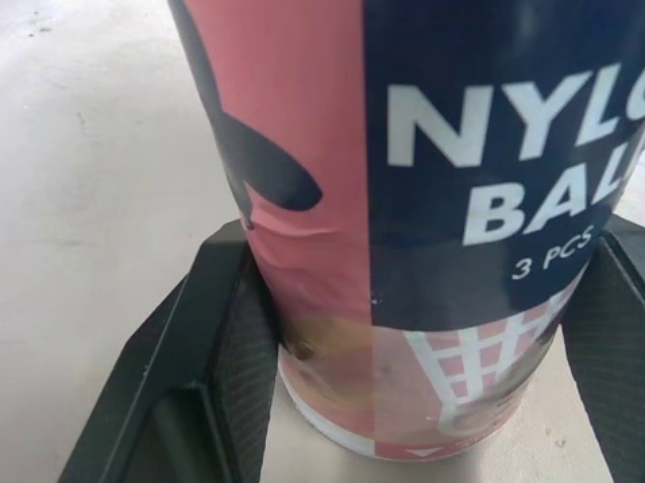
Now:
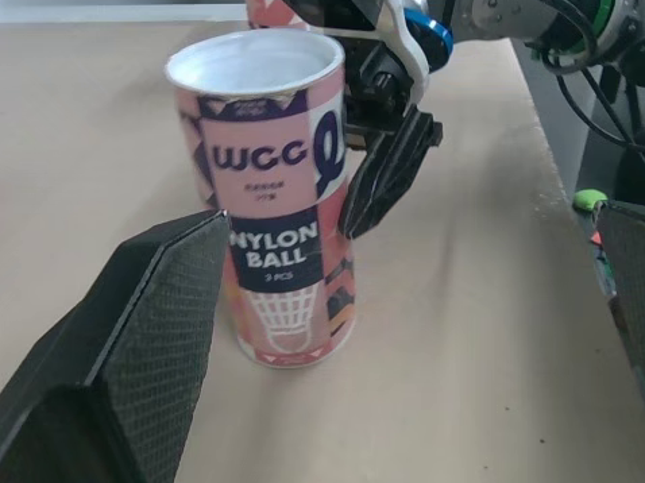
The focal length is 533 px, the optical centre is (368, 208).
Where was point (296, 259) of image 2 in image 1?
moved
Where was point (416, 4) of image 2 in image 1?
out of view
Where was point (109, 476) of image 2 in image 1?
on the gripper
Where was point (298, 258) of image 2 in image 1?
moved
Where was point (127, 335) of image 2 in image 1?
on the gripper
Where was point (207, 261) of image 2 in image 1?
on the gripper
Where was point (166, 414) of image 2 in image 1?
on the gripper
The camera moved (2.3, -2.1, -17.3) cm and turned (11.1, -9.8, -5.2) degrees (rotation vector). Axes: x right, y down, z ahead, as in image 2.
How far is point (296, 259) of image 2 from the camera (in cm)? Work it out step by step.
Match in image 1: it moved, so can't triangulate
Depth ≈ 22.7 cm
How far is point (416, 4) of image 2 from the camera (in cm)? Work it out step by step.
Match in image 1: out of view, so can't triangulate
Depth ≈ 30.8 cm
